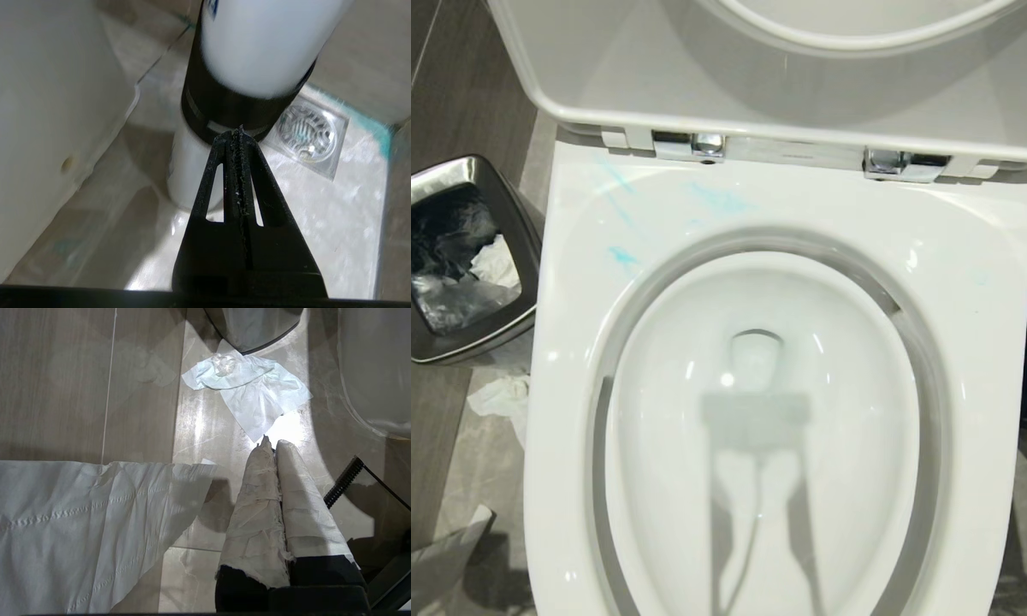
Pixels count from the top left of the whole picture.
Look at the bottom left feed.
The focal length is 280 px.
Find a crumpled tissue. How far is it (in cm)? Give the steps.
Position in the image: (251, 389)
Edges: (212, 356), (281, 415)
Size in pixels = sqrt((281 - 212)**2 + (415 - 356)**2) = 91 px
Actual size ~ 19.8 cm
Depth = focal length * actual size / size in pixels = 280 * 19.8 / 91 = 60.9 cm
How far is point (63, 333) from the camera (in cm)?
24.8
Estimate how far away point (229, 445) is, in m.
0.625
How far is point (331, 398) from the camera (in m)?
0.609
